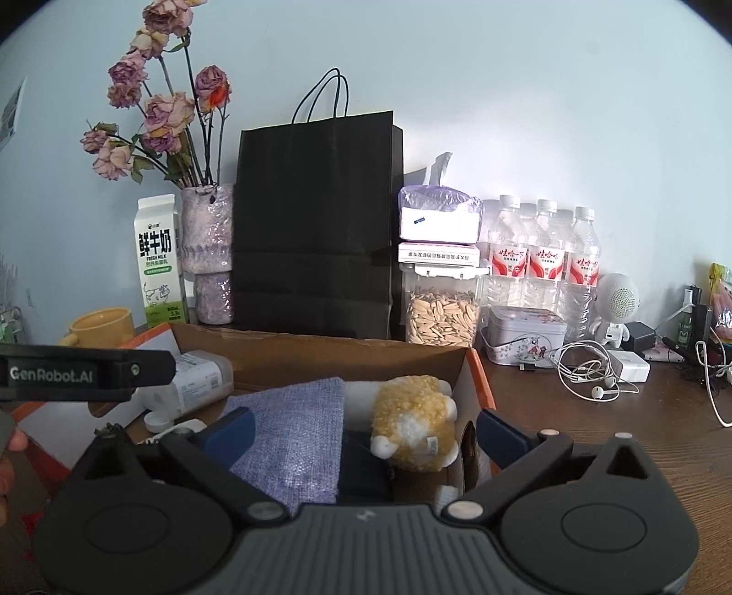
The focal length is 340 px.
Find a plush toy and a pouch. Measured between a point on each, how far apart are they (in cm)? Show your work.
Plush toy: at (412, 426), depth ~ 19.6 cm
Pouch: at (293, 430), depth ~ 19.8 cm
Difference across the image ~ 7.2 cm
Depth difference = 19.8 - 19.6 = 0.2 cm
Distance = sqrt(difference across the image**2 + depth difference**2) = sqrt(7.2**2 + 0.2**2) = 7.2 cm
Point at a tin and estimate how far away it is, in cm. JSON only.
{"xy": [526, 334], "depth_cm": 40.9}
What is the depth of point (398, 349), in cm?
30.6
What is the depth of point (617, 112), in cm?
37.1
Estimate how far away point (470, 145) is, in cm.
46.3
